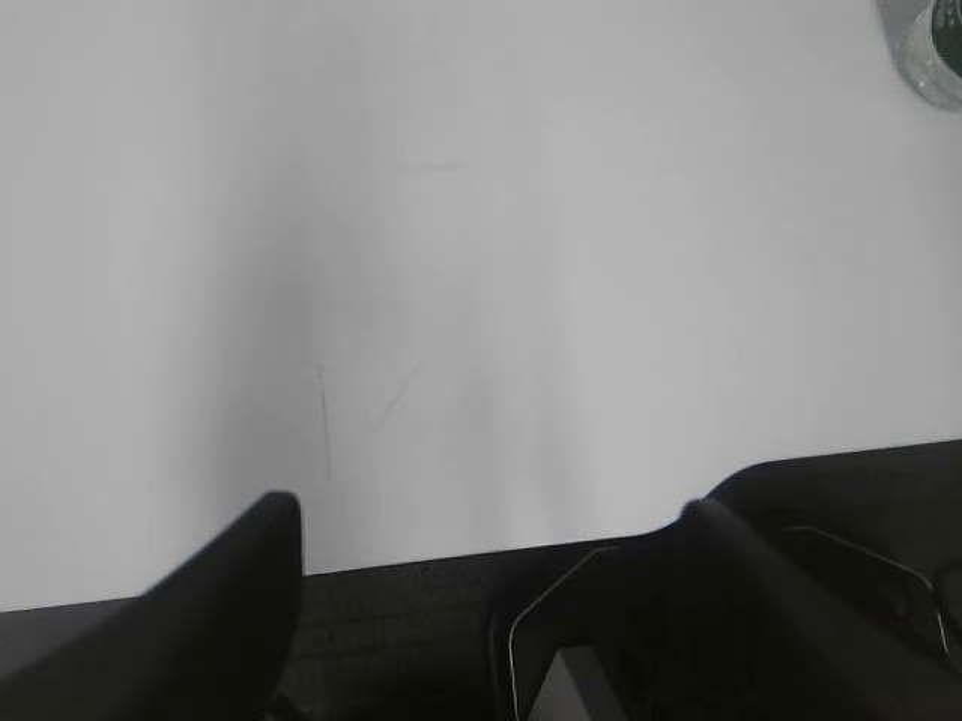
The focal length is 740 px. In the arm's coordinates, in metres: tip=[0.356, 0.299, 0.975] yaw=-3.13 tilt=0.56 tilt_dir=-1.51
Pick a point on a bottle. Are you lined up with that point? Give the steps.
Bottle: at (929, 53)
Where the gripper would land: (504, 498)
Offset right in the image ≈ 0.201 m
Offset up in the image ≈ 0.207 m
Image right, in the arm's axes = (cos(yaw), sin(yaw)) = (cos(-3.13), sin(-3.13)) = (-1.000, -0.012)
Image up, in the arm's axes = (-sin(yaw), cos(yaw)) = (0.012, -1.000)
Move = offset right · image right + offset up · image up = 0.201 · (-1.000, -0.012) + 0.207 · (0.012, -1.000) = (-0.199, -0.209) m
New position = tip + move = (0.356, 0.299) + (-0.199, -0.209) = (0.157, 0.090) m
Length of the move = √((-0.199)² + (-0.209)²) = 0.289 m
Lined up (within 0.02 m)? 0.289 ≥ 0.02, so no
